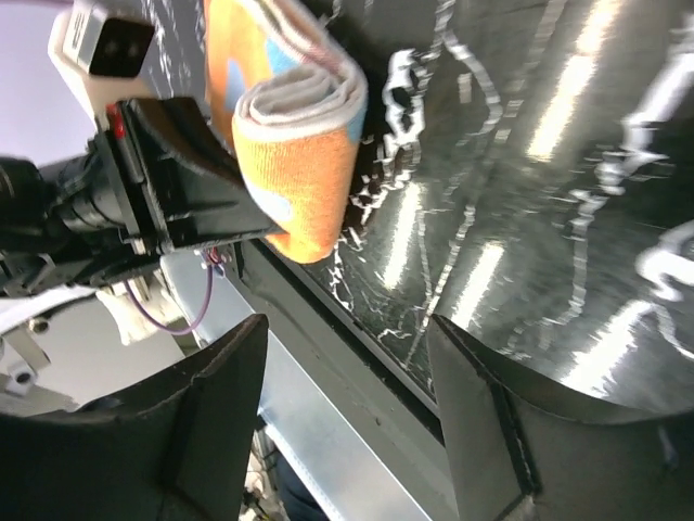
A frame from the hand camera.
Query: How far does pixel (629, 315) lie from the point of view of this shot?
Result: approx. 15.8 cm
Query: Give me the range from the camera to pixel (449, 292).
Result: approx. 23.3 cm
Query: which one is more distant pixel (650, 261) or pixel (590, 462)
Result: pixel (650, 261)
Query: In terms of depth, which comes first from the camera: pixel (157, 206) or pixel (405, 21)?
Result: pixel (405, 21)
